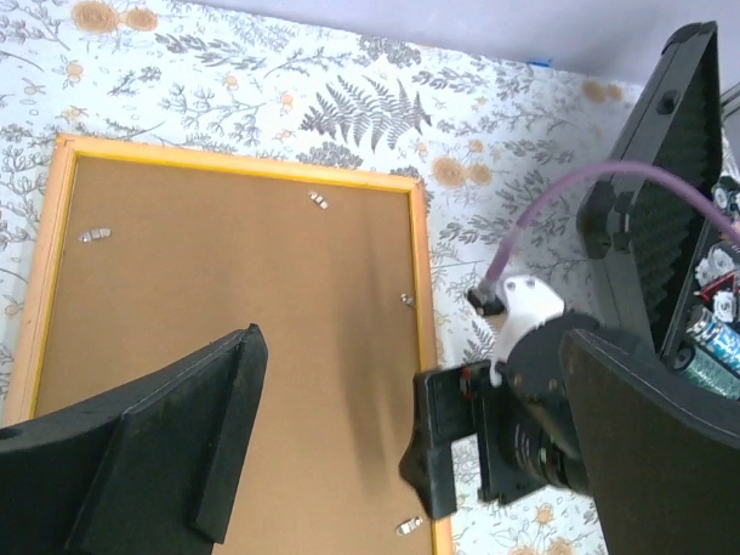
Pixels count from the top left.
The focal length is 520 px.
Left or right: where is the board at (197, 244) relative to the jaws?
left
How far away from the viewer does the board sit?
46.9cm
